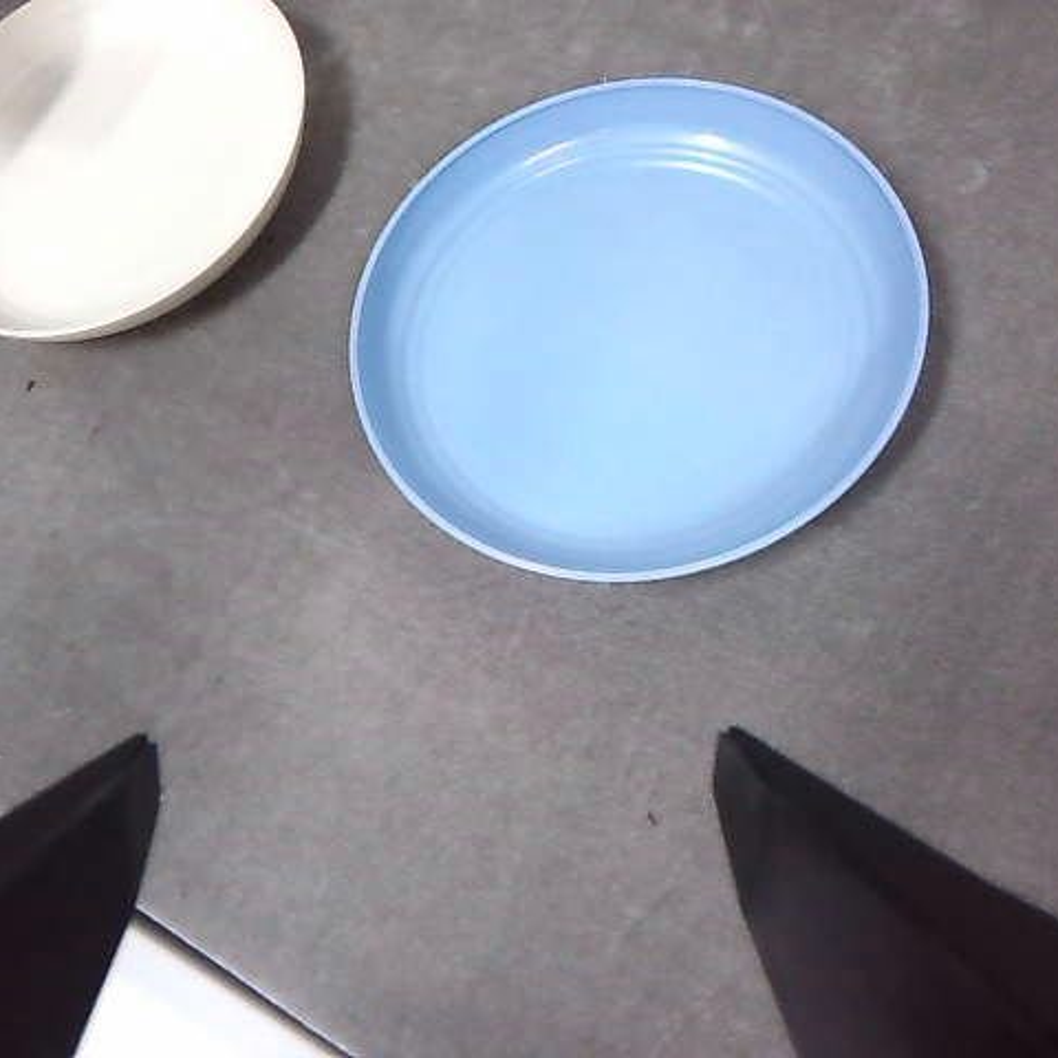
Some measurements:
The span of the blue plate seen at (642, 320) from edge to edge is 7.8in.
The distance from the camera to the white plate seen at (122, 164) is 18.1in.
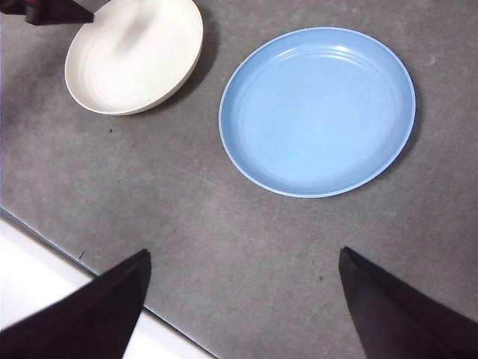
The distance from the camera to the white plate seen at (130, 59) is 18.3in.
